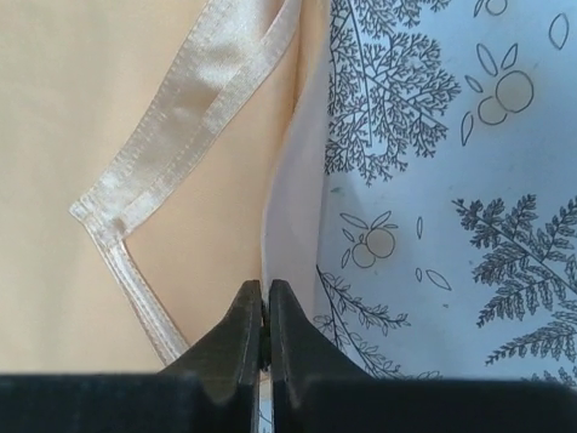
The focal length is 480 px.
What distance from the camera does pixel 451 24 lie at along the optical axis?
0.140 meters

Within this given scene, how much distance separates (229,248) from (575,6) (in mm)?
127

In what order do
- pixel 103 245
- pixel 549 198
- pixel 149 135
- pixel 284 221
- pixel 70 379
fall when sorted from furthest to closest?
pixel 103 245
pixel 149 135
pixel 284 221
pixel 549 198
pixel 70 379

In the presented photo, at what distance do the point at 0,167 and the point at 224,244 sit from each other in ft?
0.431

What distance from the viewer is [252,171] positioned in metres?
0.165

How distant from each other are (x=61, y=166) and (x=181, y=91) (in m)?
0.079

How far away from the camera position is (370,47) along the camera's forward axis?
0.151m

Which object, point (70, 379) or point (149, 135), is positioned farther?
point (149, 135)

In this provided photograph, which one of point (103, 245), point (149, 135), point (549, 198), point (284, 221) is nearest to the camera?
point (549, 198)

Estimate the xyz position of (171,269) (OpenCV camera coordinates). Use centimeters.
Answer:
(-4.7, 2.1, 18.7)

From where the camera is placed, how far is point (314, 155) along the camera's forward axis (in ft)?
0.522

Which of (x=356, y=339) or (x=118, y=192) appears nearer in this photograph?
(x=356, y=339)

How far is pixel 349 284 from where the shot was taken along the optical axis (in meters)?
0.168

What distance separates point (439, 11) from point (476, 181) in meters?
0.051

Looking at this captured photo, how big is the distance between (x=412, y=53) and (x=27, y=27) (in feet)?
0.531

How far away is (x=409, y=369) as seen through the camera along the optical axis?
0.164 m

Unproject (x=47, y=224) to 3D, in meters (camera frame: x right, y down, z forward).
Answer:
(-0.113, 0.004, 0.219)

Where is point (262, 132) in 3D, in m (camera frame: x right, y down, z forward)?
(-0.009, -0.028, 0.160)

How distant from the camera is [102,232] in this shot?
0.201 m

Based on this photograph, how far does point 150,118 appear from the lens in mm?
179

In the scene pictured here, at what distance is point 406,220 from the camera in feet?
0.510

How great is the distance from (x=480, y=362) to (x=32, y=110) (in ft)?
0.684

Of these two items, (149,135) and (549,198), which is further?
(149,135)
